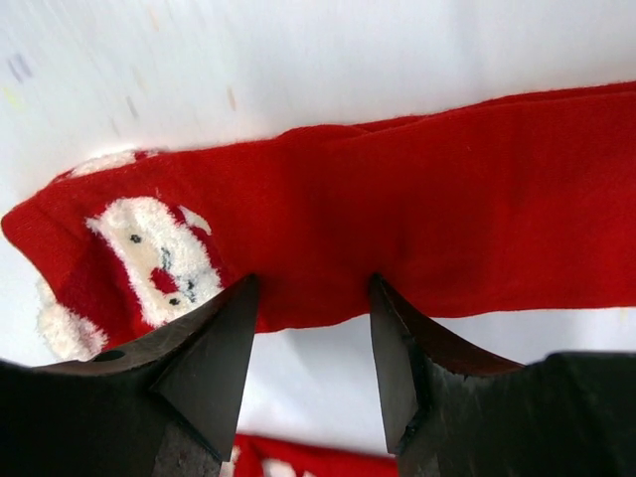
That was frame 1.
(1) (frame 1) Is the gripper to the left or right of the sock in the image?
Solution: Left
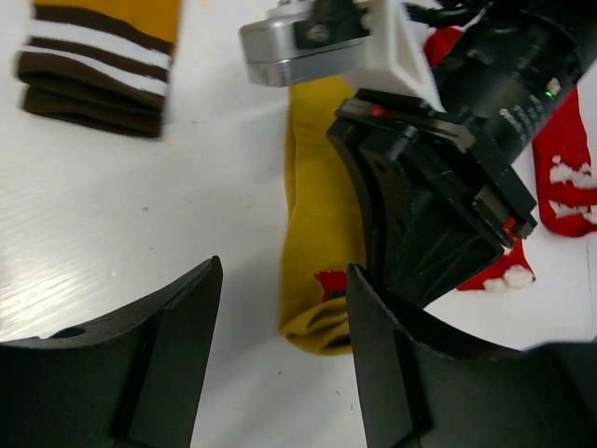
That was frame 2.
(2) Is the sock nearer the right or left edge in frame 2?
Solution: Left
